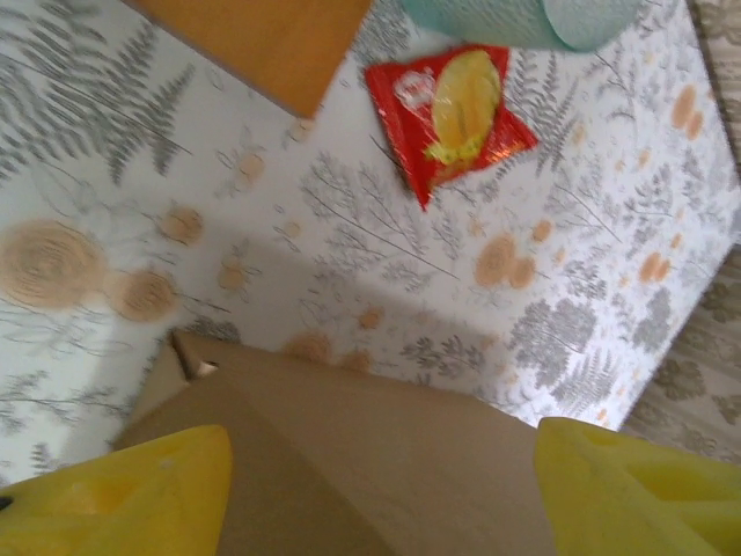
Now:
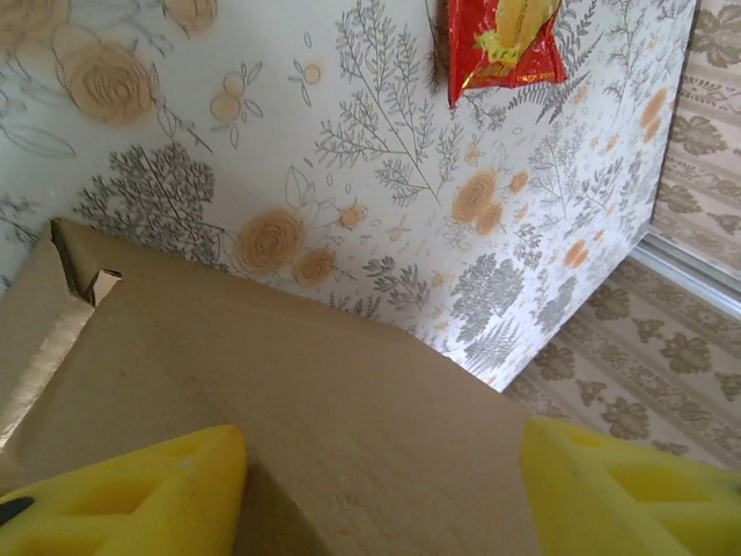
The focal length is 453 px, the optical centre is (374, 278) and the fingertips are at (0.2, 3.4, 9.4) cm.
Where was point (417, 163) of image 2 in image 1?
[419, 256]
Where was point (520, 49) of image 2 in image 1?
[476, 138]
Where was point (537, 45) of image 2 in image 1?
[497, 126]
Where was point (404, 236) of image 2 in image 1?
[432, 316]
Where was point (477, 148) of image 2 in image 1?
[479, 221]
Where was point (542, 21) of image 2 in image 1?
[493, 107]
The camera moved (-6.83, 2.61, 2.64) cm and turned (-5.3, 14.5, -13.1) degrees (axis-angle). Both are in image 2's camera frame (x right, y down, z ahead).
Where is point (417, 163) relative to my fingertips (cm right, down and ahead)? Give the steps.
Same point in image 1: (419, 256)
Lens distortion: small
Corrected for the turn = (419, 256) rotated by (5.3, -14.5, 13.1) degrees = (313, 211)
Shift in x = 313 - 417 = -104 px
Pixels from centre = 313 - 374 = -61 px
Depth = (focal length * move right - pixels from centre * move ahead) / shift = (453 * (-6.83) - (-61) * 2.64) / (-104) = (-3093.99 - (-161.04)) / (-104) = -2932.95 / (-104) = 28.2 cm
Right of the camera = (x - centre x) * depth / focal length = (417 - 374) * 28.2 / 453 = 2.7 cm
Down from the camera = (y - centre y) * depth / focal length = (163 - 278) * 28.2 / 453 = -7.2 cm
Offset = (right, down, depth) - fingertips = (2.7, -7.2, 28.2) - (0.2, 3.4, 9.4) = (2.5, -10.6, 18.8) cm
Between the fingers? no
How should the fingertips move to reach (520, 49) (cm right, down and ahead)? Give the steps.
Same point in image 1: (476, 138)
Lens distortion: small
Corrected for the turn = (476, 138) rotated by (5.3, -14.5, 13.1) degrees = (396, 110)
Shift in x = 396 - 520 = -124 px
Pixels from centre = 396 - 374 = 22 px
Depth = (focal length * move right - pixels from centre * move ahead) / shift = (453 * (-6.83) - 22 * 2.64) / (-124) = (-3093.99 - 58.08) / (-124) = -3152.07 / (-124) = 25.4 cm
Right of the camera: about 8.3 cm
Down from the camera: about -13.0 cm
Offset = (right, down, depth) - fingertips = (8.3, -13.0, 25.4) - (0.2, 3.4, 9.4) = (8.1, -16.4, 16.0) cm
Between the fingers? no
